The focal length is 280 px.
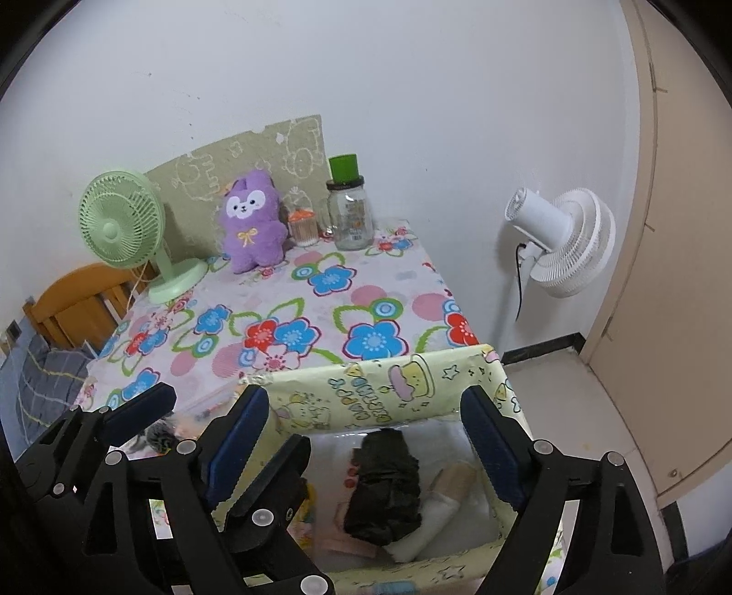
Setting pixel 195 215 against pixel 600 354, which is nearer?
pixel 195 215

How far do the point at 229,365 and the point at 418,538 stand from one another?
30.8cm

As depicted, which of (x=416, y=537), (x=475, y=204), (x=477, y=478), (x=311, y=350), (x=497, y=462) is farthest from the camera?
(x=475, y=204)

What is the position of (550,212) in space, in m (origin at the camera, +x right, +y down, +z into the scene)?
(0.414, -0.225, 0.495)

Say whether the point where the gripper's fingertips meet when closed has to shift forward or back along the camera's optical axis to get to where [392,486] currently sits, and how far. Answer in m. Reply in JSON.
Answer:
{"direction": "forward", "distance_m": 0.036}

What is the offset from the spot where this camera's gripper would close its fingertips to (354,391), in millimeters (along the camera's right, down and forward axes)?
(-8, 21, 76)

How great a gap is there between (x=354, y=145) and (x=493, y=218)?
1.357 ft

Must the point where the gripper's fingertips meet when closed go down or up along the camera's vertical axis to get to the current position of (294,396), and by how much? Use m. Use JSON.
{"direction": "down", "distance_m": 0.027}

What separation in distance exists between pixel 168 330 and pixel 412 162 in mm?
627

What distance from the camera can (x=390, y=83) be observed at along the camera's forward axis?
45.8cm

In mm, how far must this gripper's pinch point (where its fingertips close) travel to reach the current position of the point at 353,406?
93

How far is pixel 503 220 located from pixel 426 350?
565mm

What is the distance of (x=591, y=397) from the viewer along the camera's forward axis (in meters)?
0.903

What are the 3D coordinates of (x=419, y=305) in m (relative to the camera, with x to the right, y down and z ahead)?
(0.079, -0.011, 0.393)

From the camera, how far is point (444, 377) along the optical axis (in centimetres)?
20.4

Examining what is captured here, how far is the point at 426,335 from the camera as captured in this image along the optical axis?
346 mm

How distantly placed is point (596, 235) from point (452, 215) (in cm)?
36.9

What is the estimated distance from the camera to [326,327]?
0.384 metres

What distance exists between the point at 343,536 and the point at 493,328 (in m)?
0.920

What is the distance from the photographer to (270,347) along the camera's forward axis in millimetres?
366

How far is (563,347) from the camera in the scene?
1.112 meters

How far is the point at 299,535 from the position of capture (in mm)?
152

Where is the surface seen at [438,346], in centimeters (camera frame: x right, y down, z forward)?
(9.0, 3.9, 33.0)

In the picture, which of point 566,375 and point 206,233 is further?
point 566,375

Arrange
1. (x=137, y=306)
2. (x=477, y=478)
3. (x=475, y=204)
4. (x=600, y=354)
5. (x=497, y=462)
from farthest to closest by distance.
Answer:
(x=600, y=354) → (x=475, y=204) → (x=137, y=306) → (x=477, y=478) → (x=497, y=462)

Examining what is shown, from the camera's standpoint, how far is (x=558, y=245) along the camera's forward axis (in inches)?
20.58

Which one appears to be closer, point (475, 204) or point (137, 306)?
point (137, 306)
